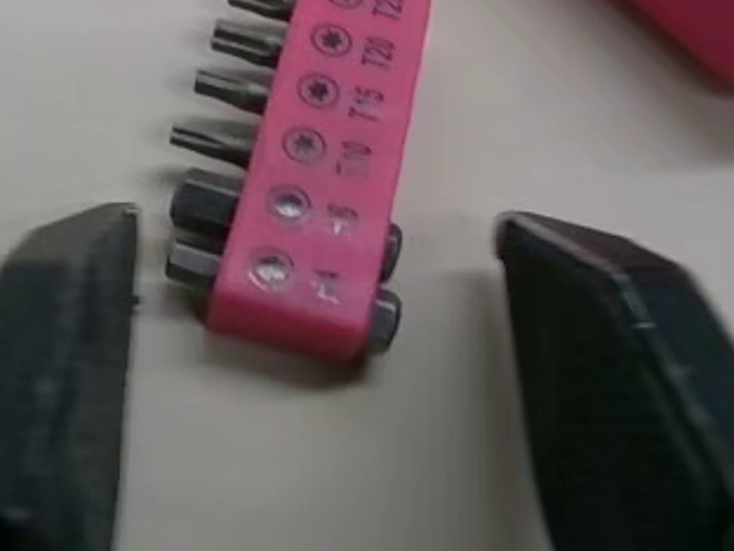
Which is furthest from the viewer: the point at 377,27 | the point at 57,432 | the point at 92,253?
the point at 377,27

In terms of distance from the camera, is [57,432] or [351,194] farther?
[351,194]

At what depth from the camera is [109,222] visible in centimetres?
9.3

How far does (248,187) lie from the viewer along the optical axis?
0.333 feet

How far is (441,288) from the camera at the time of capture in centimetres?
10.2

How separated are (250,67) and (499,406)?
4.9 cm

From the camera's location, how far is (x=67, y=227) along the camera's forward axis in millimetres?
92

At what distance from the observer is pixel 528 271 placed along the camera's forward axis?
10.1cm

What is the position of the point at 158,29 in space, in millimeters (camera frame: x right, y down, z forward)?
(-26, -30, 111)

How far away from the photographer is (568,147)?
0.114 meters

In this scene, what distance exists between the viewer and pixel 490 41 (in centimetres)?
11.9

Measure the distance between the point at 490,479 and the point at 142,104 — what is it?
0.186ft

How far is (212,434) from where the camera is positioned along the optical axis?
91mm

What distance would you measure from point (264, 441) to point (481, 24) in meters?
0.062

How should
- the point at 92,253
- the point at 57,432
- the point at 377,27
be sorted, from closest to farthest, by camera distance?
the point at 57,432, the point at 92,253, the point at 377,27

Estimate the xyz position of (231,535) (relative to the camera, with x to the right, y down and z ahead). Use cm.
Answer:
(-1.3, 2.5, 8.7)

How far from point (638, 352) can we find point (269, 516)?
0.126 ft

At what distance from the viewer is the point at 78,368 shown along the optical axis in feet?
0.241

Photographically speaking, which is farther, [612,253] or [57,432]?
[612,253]

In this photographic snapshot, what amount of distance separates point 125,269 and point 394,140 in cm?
3.4

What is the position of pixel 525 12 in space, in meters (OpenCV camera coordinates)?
(0.021, -0.034, 0.124)
